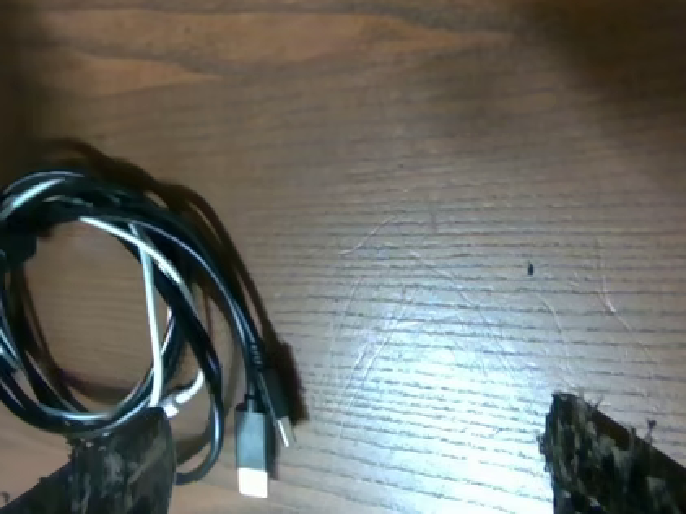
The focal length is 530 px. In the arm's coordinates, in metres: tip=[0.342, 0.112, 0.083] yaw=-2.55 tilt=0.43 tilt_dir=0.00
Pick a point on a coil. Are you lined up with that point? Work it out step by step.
Coil: at (109, 317)
Spot straight below the gripper: (445, 317)
Offset right in the image ≈ -0.155 m
Offset up in the image ≈ -0.017 m
Image right, in the arm's axes = (cos(yaw), sin(yaw)) = (cos(-2.55), sin(-2.55)) = (-0.830, -0.558)
Image up, in the arm's axes = (-sin(yaw), cos(yaw)) = (0.558, -0.830)
Move = offset right × image right + offset up × image up = -0.155 × (-0.830, -0.558) + (-0.017) × (0.558, -0.830) = (0.119, 0.101) m
New position = tip + move = (0.342, 0.112) + (0.119, 0.101) = (0.461, 0.213) m
Length of the move = √(0.119² + 0.101²) = 0.156 m
Lined up (within 0.02 m)? 0.156 ≥ 0.02, so no
